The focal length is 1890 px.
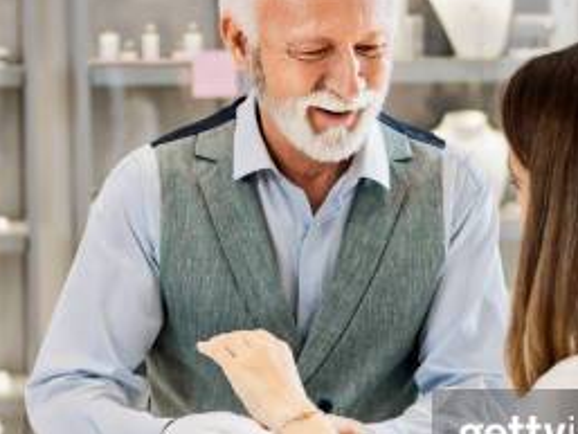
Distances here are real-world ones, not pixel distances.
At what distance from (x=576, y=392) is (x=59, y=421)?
1.05 metres

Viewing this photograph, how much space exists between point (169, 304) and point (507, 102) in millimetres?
1014

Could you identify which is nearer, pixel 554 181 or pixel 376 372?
pixel 554 181

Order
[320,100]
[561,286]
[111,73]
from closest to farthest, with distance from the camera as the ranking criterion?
[561,286]
[320,100]
[111,73]

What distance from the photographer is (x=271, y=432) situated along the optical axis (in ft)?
6.99

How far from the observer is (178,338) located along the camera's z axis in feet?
8.65

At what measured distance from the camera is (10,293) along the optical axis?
19.5 ft

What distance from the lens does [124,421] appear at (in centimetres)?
241

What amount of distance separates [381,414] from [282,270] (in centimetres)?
24

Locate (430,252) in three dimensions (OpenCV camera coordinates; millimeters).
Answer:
(196, 50, 2624)

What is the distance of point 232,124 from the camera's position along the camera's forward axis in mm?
2713

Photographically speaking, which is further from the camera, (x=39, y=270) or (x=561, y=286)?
(x=39, y=270)

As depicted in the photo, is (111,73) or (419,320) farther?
(111,73)

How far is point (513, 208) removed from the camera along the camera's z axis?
6044 millimetres

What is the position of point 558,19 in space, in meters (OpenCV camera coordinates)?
(0.85, -0.63, 6.01)

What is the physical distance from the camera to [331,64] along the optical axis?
8.32 ft

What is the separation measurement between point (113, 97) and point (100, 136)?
13 cm

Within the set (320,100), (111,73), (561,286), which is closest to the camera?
(561,286)

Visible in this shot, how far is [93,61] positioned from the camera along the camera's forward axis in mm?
5827

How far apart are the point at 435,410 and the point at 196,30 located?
3.62m

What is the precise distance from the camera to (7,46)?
594cm

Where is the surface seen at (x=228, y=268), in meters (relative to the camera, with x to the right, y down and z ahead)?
(-0.08, 0.07, 2.60)

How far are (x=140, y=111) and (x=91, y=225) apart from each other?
3268 mm
